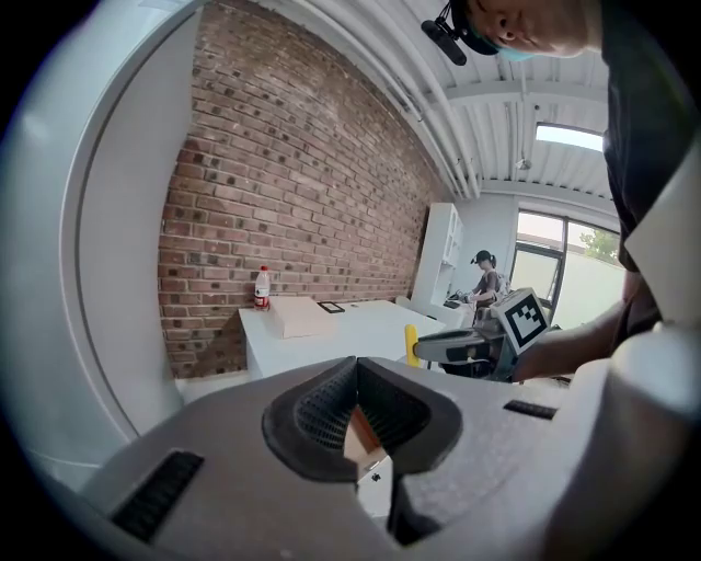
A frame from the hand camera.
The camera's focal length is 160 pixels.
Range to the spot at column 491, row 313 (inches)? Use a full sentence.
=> Measured from the camera, the spot at column 491, row 313 is 8.4 inches away.
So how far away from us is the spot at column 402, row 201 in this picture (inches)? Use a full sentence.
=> From the lens, the spot at column 402, row 201 is about 61.3 inches away.
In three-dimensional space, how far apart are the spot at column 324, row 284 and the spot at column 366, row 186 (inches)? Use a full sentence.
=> The 3D distance between the spot at column 324, row 284 and the spot at column 366, row 186 comes to 31.3 inches.
